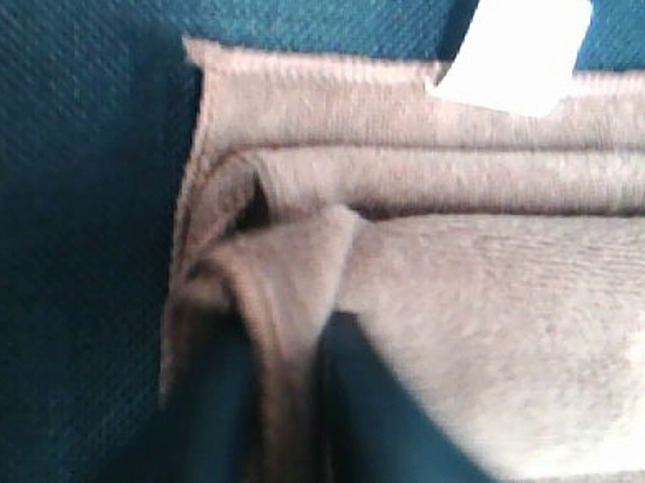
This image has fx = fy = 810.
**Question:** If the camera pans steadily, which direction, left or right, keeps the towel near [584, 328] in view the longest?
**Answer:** Right

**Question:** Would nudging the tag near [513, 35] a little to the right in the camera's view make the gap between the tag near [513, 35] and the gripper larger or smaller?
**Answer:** Larger

